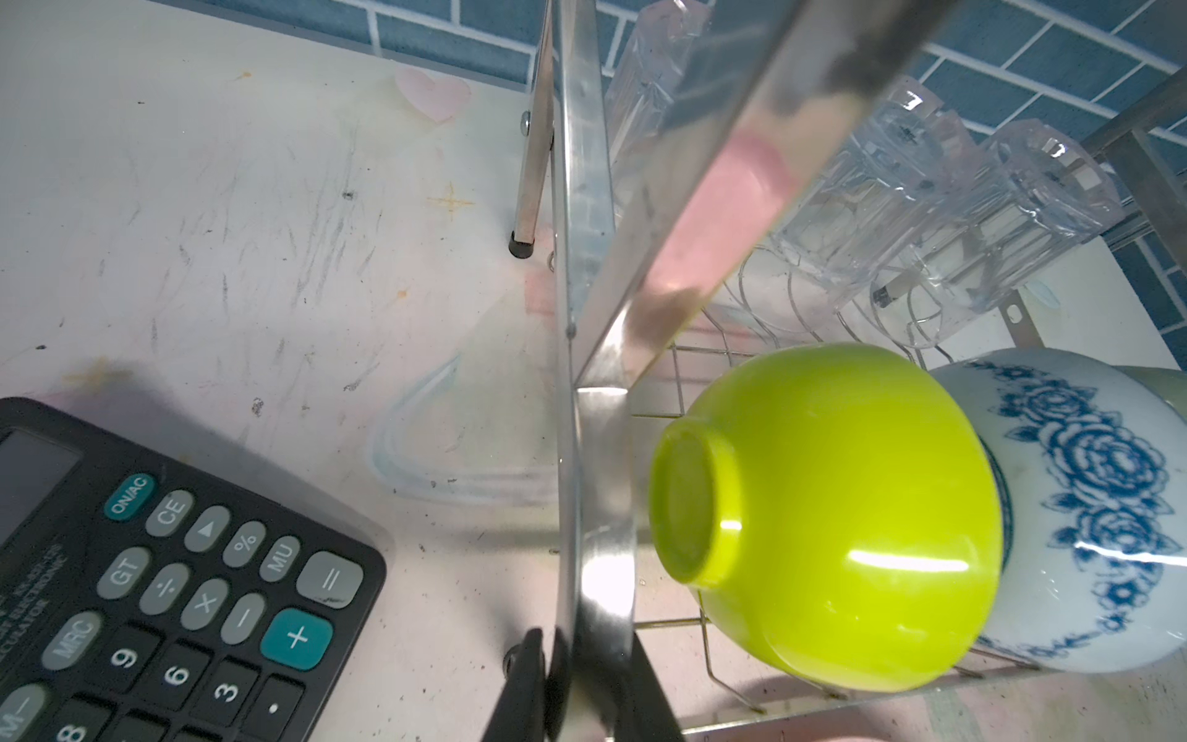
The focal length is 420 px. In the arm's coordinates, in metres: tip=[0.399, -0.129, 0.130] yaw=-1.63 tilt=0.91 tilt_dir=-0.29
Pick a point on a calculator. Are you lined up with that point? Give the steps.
Calculator: at (161, 579)
Where the gripper would land if lowered vertically: (574, 647)
Error right in the image ≈ -0.131 m
Error up in the image ≈ 0.017 m
Image right, in the arm's axes = (cos(yaw), sin(yaw)) = (cos(-1.63), sin(-1.63)) = (-0.059, -0.998)
Image up, in the arm's axes = (-sin(yaw), cos(yaw)) = (0.998, -0.059)
Move = error right · image right + error up · image up = -0.131 · (-0.059, -0.998) + 0.017 · (0.998, -0.059) = (0.025, 0.130) m
Goal = tip + move = (0.399, -0.129) + (0.025, 0.130) = (0.424, 0.001) m
Length of the move = √(0.025² + 0.130²) = 0.132 m
Lined up (within 0.02 m)? 0.132 ≥ 0.02, so no
